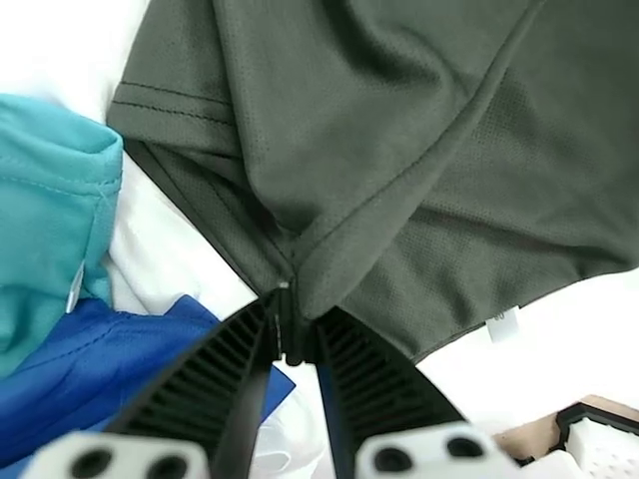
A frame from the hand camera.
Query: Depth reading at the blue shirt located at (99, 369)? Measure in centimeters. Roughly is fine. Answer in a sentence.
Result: The depth is 17 cm.
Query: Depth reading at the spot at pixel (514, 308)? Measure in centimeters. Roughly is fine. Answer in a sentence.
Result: The depth is 20 cm.
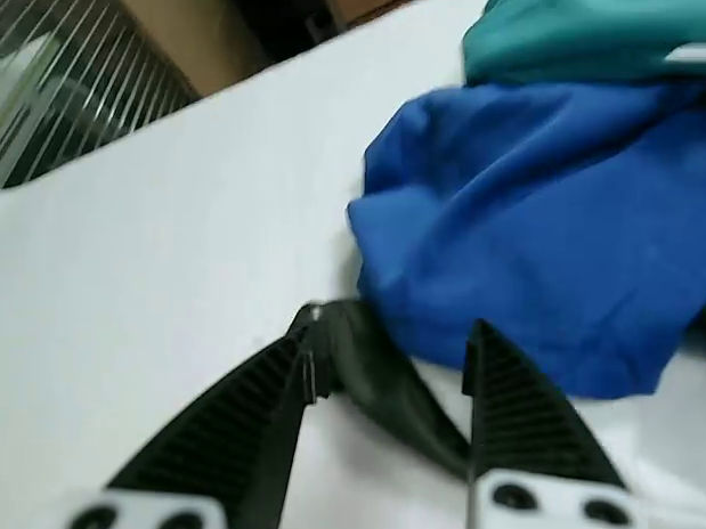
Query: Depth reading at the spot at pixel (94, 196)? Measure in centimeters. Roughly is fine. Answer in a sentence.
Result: The depth is 39 cm.
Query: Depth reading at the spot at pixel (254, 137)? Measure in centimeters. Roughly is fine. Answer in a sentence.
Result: The depth is 36 cm.
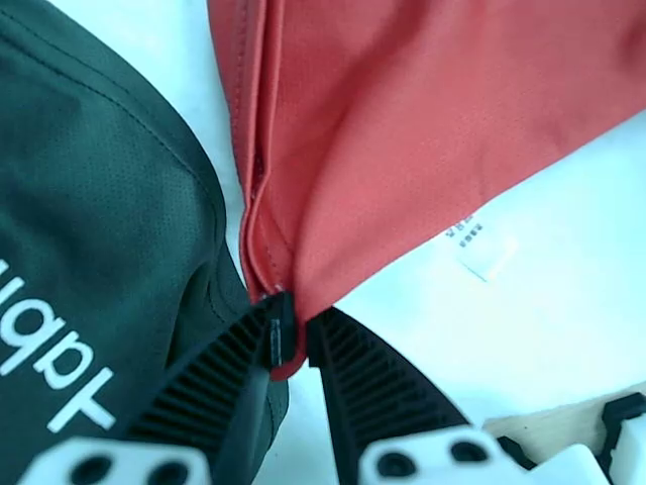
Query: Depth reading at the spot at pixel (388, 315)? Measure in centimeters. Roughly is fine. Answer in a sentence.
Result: The depth is 17 cm.
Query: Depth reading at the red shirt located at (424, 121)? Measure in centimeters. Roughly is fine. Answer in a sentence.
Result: The depth is 14 cm.
